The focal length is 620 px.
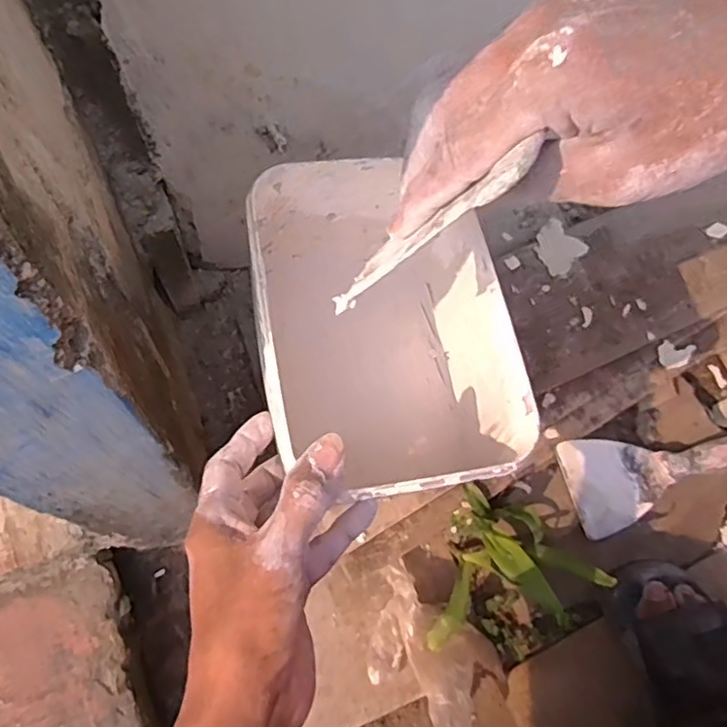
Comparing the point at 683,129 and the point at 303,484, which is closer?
the point at 683,129

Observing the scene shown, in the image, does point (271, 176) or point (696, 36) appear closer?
point (696, 36)

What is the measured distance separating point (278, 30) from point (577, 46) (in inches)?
12.08

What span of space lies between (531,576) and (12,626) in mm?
464

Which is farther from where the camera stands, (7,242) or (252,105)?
(252,105)

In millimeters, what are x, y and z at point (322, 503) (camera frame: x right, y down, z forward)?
(-19, 62, 273)

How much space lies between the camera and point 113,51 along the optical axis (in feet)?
1.28

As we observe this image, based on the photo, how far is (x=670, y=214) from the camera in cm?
70.9

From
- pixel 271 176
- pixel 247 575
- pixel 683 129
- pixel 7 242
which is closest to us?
pixel 7 242

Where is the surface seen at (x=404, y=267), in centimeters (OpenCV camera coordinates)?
(2.8, -6.8, 44.1)

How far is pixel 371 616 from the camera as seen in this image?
628 mm

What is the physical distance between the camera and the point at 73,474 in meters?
0.34

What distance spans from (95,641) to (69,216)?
1.351 feet

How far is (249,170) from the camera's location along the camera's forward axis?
1.771 ft

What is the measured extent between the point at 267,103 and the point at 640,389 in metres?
0.48

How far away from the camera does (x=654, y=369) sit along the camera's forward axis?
2.246ft

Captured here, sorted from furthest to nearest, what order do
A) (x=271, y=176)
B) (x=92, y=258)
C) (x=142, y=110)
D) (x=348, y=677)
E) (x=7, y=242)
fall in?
(x=348, y=677), (x=142, y=110), (x=271, y=176), (x=92, y=258), (x=7, y=242)

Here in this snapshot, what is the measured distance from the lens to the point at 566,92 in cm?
19.1

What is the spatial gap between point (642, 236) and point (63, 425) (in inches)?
24.89

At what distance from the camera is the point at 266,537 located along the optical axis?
0.878ft

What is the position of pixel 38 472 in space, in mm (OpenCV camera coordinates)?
(-175, 59, 323)

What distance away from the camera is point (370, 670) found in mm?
611

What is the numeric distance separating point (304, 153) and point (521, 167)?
0.39 m
